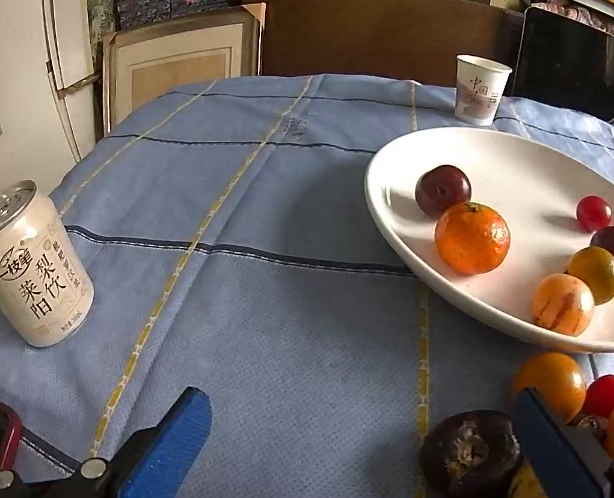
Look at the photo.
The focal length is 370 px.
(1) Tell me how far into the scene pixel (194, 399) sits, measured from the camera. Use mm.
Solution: 102
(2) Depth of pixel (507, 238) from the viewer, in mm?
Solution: 197
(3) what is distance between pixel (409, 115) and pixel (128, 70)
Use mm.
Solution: 1232
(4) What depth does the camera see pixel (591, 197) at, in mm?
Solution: 240
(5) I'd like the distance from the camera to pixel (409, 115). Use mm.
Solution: 444
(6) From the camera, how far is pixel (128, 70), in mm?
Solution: 1193
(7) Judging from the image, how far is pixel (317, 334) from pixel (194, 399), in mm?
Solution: 103
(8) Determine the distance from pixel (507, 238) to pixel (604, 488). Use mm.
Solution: 171
